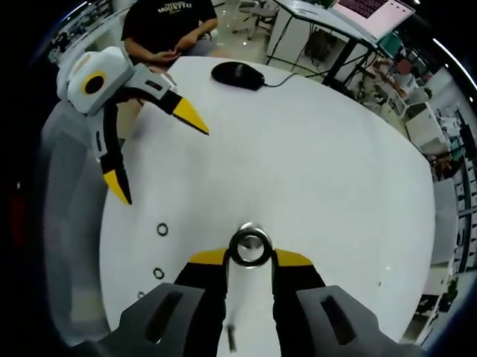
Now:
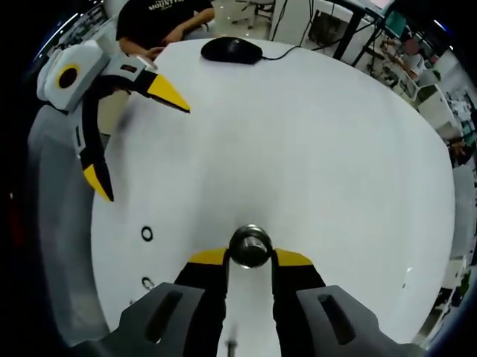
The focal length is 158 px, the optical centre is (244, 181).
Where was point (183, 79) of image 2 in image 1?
[195, 97]
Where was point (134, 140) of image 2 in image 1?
[149, 149]
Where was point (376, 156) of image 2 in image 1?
[354, 175]
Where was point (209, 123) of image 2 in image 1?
[218, 142]
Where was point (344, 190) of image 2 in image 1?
[323, 201]
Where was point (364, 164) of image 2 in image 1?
[342, 182]
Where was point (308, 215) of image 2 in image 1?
[293, 220]
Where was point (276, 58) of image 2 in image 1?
[276, 85]
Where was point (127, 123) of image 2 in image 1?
[142, 131]
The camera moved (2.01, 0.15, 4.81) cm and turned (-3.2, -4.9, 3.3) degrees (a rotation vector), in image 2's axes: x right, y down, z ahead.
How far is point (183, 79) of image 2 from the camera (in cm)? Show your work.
In image 1: (195, 97)
Lens distortion: too large to triangulate
Depth by eye ≈ 20.7 cm
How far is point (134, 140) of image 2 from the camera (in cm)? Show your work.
In image 1: (149, 149)
Lens distortion: too large to triangulate
Depth by eye ≈ 18.4 cm
